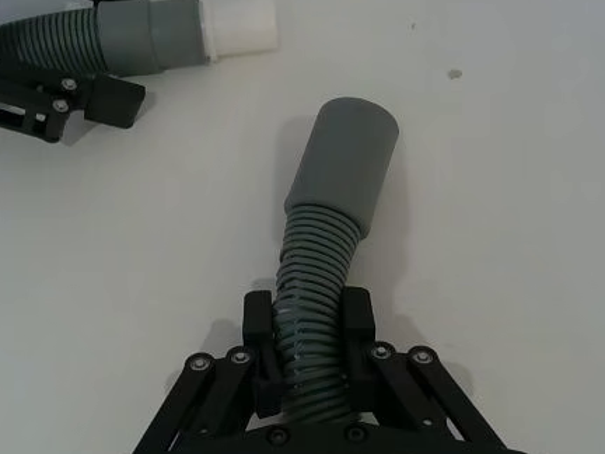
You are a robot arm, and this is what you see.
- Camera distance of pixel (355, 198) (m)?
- Looks like 0.166m.
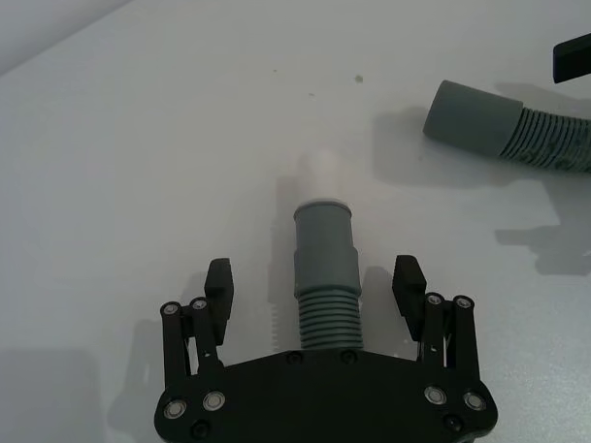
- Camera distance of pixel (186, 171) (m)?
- Looks like 0.159m.
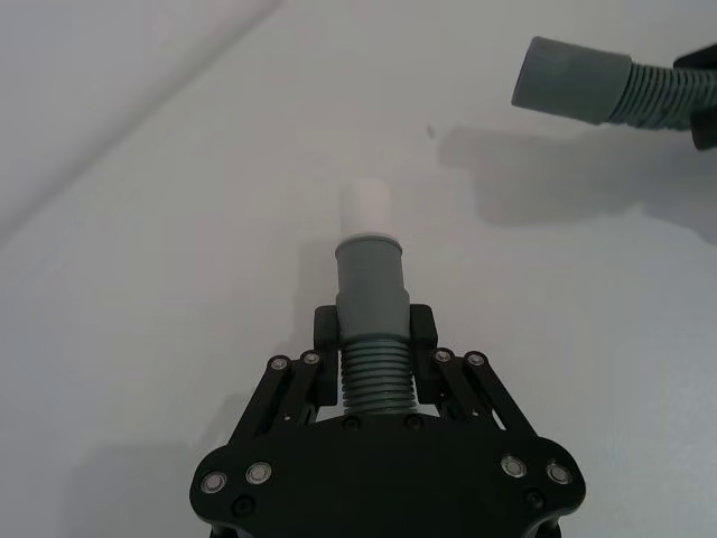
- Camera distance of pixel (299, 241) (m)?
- Looks like 0.168m.
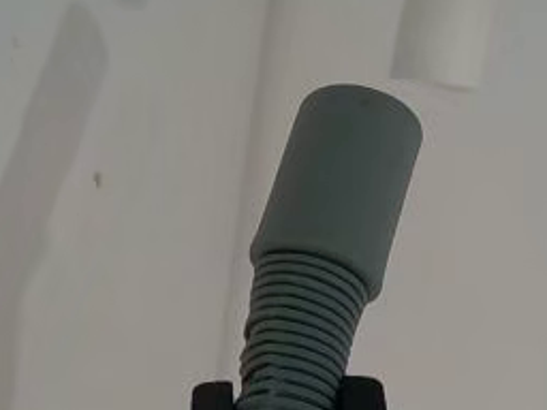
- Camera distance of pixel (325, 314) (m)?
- Looks like 0.160m.
